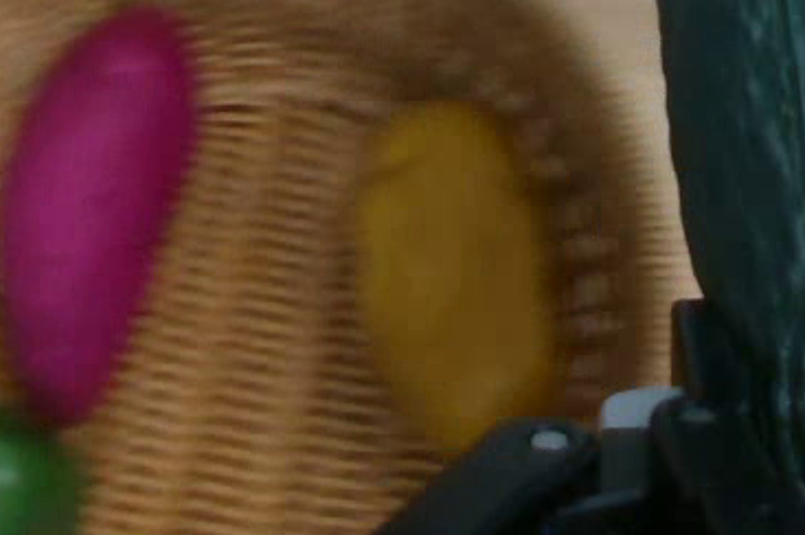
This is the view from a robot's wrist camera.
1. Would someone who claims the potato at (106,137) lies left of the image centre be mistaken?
no
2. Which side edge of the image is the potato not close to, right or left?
right
